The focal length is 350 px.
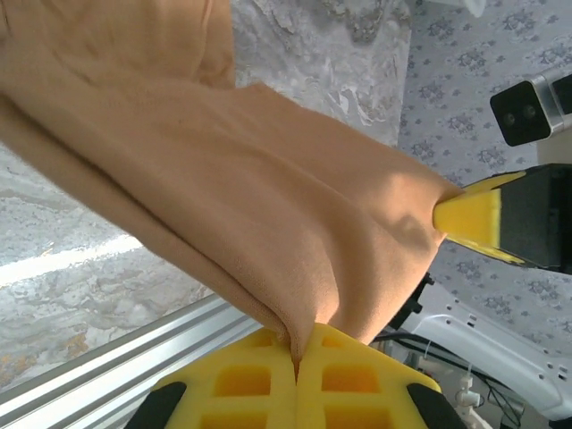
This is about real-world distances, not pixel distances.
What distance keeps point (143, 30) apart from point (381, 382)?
0.26 m

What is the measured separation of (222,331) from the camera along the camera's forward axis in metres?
0.39

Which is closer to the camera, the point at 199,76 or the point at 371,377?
the point at 371,377

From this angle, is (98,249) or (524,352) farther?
(524,352)

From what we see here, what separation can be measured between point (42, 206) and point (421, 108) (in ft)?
2.21

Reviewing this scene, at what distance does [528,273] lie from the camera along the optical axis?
2.093 ft

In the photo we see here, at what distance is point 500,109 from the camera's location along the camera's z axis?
0.812 ft

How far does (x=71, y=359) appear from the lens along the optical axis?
0.26m

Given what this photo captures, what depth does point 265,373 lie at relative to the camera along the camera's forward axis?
69 mm

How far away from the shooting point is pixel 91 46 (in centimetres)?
20.7

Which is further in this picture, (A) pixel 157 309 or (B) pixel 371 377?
(A) pixel 157 309

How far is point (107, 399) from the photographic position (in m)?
0.29

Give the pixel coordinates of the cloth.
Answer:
(268, 197)

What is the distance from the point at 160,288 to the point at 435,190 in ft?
0.79

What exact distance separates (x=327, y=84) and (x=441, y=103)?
0.34 meters

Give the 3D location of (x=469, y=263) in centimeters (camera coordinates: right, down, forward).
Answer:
(35.8, 9.6, 69.6)

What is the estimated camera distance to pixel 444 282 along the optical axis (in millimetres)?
732

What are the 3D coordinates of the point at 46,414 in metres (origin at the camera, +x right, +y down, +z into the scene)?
(-0.177, 0.144, 0.251)
